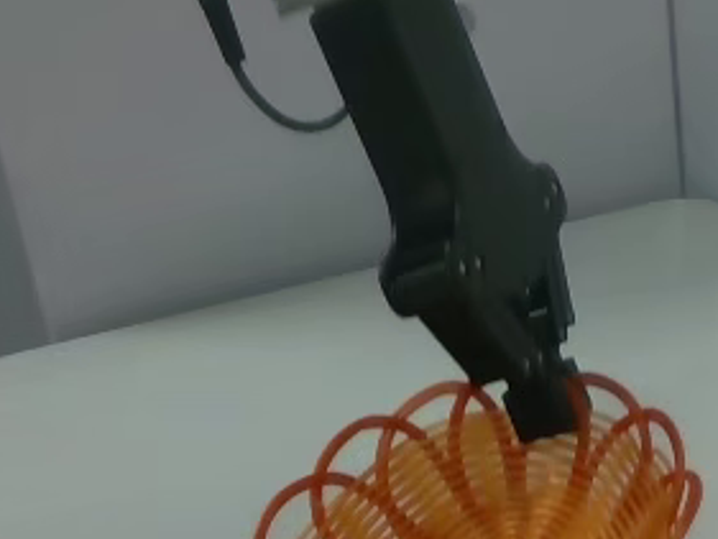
Which is nearer to the camera, would you say: pixel (425, 458) or pixel (256, 251)?
A. pixel (256, 251)
B. pixel (425, 458)

B.

Pixel (356, 458) — depth?
A. 656 millimetres
B. 101 millimetres
C. 189 millimetres
D. 352 millimetres

A.

How far is pixel (356, 458) away from pixel (52, 305)?
A. 118 millimetres
B. 76 millimetres
C. 289 millimetres
D. 185 millimetres

C.

Which is nearest the camera out of pixel (550, 93) and pixel (471, 509)?
A. pixel (550, 93)
B. pixel (471, 509)

B.

What's the camera's distance to pixel (632, 468)?
A. 460 millimetres
B. 984 millimetres

A.

please estimate depth for pixel (52, 305)
A. 125 millimetres
B. 881 millimetres
C. 240 millimetres
D. 459 millimetres

B.

Estimate, in the real 3D scene, the distance from pixel (256, 251) to pixel (632, 468).
A. 465 millimetres
B. 727 millimetres

A.

What distance separates pixel (425, 458) from pixel (550, 93)?
A. 934 millimetres
B. 1832 millimetres
C. 476 millimetres
D. 3596 millimetres

C.

